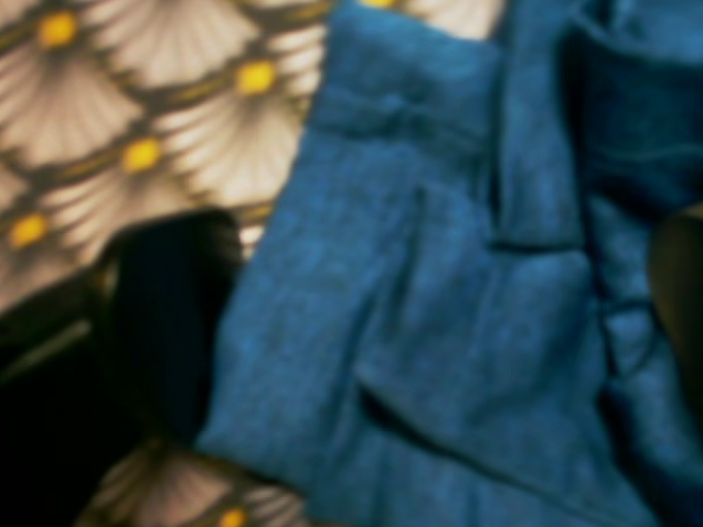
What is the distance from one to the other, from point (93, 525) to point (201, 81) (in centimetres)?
10.5

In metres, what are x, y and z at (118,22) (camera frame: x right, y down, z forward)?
(-0.046, -0.048, 0.125)

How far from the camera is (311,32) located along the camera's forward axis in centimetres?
11.9

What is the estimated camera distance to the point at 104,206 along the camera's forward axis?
0.131 meters

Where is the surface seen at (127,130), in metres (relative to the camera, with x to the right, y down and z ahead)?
(-0.045, -0.027, 0.128)

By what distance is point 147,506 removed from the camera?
0.458 feet

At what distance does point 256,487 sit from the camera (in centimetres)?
13.3

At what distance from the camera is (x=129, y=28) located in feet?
0.410

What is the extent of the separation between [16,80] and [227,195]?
4.8 centimetres

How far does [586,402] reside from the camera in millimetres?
92

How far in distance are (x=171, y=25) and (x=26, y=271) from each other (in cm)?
6.1

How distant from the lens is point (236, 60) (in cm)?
12.2

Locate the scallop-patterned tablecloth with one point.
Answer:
(0, 58)

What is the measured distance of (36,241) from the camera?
0.135 metres

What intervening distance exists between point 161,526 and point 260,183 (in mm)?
83
